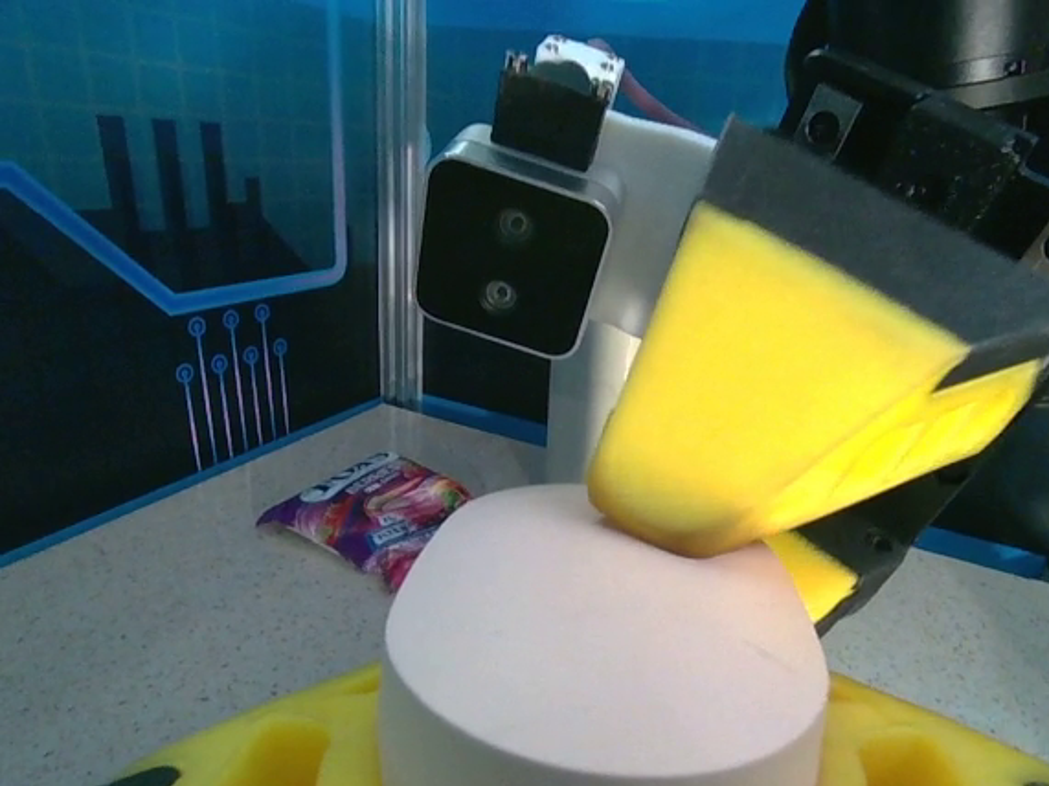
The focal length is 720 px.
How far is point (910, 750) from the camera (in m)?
0.07
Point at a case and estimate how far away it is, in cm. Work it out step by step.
Location: (607, 680)
Opposite edges: (381, 683), (829, 683)
Span in the image = 829 - 381 = 448 px
Real span ≈ 3.6 cm
Distance = focal length * real span / span in the image = 720 * 3.6 / 448 = 5.8 cm
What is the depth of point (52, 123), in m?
0.49
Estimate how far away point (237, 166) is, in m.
0.63
